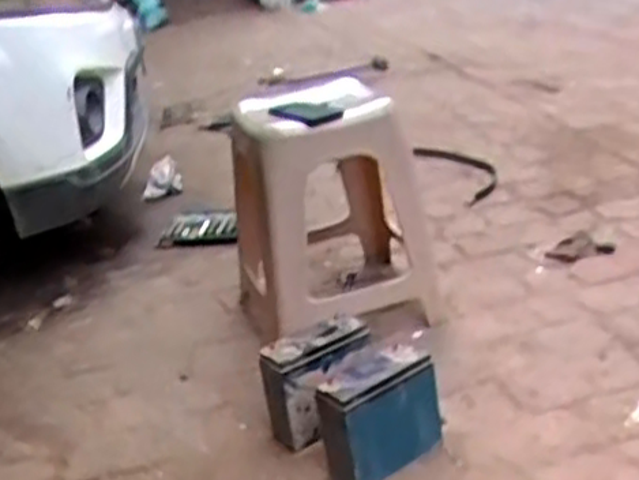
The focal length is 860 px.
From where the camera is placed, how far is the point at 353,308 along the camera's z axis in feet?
5.484

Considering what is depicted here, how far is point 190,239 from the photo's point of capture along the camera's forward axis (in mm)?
2306

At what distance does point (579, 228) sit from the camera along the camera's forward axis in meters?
2.027

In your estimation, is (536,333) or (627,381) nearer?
(627,381)

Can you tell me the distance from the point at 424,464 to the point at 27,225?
111.2 cm

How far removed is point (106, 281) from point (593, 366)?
1244mm

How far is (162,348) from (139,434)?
0.292 metres

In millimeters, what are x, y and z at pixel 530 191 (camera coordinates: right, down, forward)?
(553, -127, 2274)

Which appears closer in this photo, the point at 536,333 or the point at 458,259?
the point at 536,333

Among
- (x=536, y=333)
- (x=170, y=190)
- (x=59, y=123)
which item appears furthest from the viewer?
(x=170, y=190)

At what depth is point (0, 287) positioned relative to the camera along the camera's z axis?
206.1 cm

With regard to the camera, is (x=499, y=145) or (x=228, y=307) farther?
(x=499, y=145)

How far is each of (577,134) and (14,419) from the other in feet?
6.143

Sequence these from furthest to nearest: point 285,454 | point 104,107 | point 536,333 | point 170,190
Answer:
point 170,190, point 104,107, point 536,333, point 285,454

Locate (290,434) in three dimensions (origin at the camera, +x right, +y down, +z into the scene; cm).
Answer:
(-4.8, 32.4, 143.9)

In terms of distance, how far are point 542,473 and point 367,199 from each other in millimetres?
814

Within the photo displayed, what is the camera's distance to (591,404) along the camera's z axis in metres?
1.407

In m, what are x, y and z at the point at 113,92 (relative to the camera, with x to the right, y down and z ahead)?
(-0.521, -0.374, 2.173)

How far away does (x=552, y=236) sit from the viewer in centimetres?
200.3

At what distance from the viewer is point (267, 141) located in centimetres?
166.7

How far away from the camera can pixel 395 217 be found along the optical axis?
6.472ft

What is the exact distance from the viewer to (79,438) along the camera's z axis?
150.2 centimetres

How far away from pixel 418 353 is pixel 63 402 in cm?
70.3
